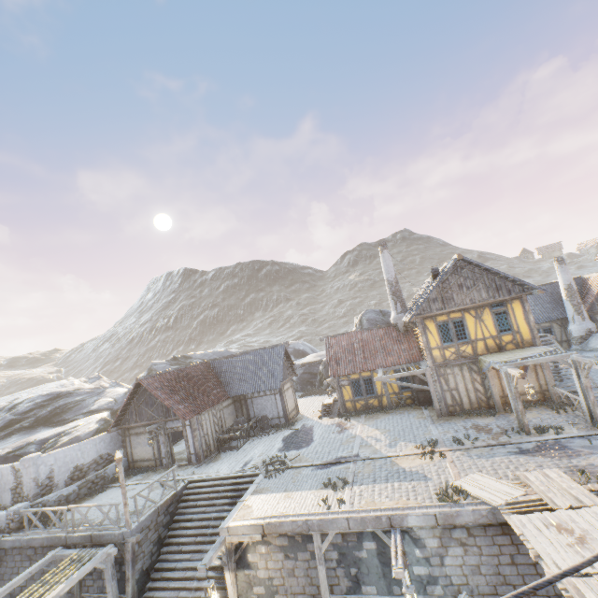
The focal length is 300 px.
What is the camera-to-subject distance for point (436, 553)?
375 inches

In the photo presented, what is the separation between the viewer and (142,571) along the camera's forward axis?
1282cm

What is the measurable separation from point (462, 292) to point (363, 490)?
11822mm

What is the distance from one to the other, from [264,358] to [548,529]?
19215mm

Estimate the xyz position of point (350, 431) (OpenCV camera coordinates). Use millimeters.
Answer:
(3211, 8187, 18516)

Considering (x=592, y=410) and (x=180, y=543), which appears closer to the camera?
(x=592, y=410)

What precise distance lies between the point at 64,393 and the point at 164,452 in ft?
63.6

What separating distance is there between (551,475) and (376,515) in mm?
5857

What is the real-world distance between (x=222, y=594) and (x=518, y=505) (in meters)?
11.3

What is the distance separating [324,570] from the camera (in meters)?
10.2

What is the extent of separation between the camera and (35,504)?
1552 cm

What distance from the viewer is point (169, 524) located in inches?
579

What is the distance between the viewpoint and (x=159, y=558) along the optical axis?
13.6 meters

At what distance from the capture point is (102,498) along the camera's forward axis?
16688 mm

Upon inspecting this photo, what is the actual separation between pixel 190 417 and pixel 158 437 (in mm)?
3218

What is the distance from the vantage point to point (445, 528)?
31.5 ft

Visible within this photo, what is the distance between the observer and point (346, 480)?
1240cm

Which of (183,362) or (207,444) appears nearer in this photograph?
(207,444)

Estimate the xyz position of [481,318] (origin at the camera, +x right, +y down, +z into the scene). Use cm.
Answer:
(1051, 110, 1720)

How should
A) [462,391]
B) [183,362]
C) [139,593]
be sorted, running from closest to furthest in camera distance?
[139,593] < [462,391] < [183,362]

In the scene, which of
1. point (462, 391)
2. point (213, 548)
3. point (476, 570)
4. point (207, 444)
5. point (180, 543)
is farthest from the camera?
point (207, 444)

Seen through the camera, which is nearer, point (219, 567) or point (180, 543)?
point (219, 567)

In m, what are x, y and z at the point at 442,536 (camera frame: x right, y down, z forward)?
(4.60, 7.62, 9.59)
